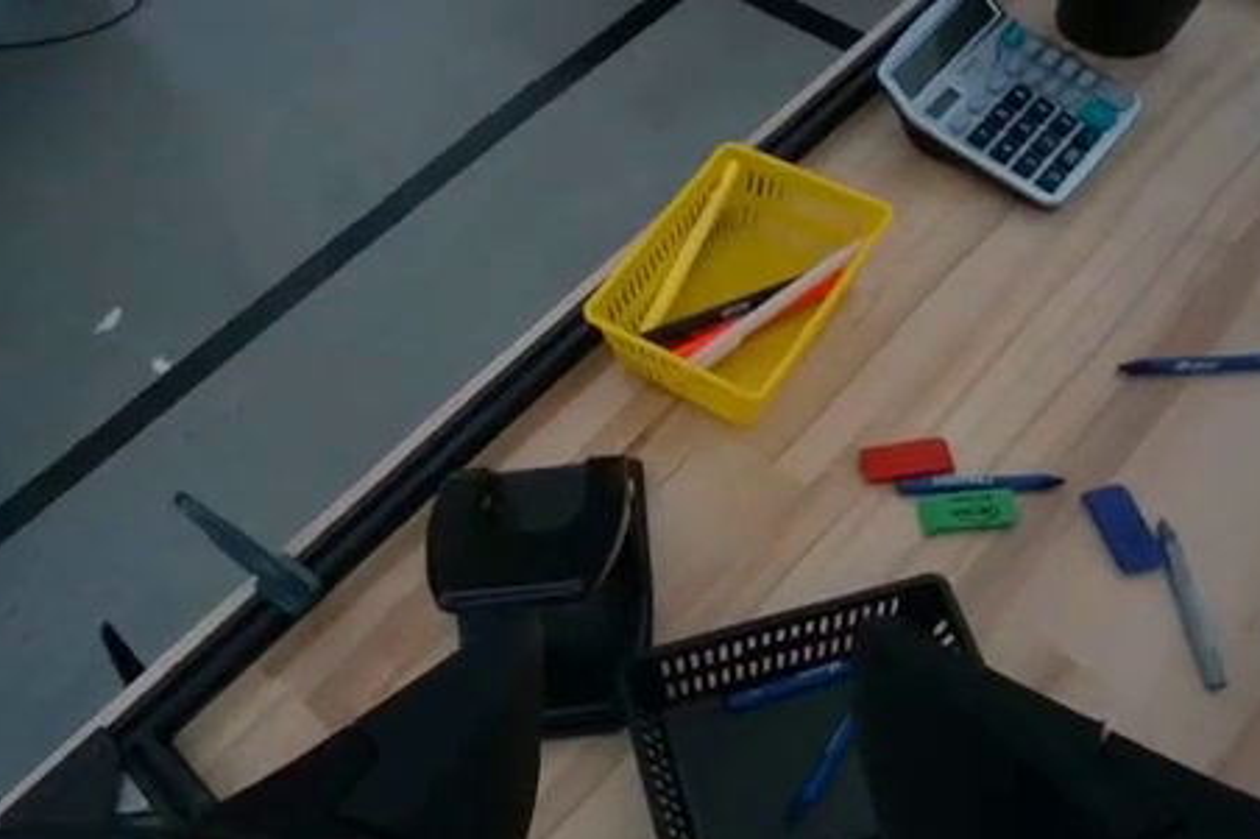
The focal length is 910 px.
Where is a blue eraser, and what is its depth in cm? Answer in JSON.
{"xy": [1130, 539], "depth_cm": 45.8}
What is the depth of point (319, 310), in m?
1.668
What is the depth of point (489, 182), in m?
1.790
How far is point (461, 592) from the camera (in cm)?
35.3
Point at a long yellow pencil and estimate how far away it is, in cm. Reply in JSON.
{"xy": [731, 168], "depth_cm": 53.1}
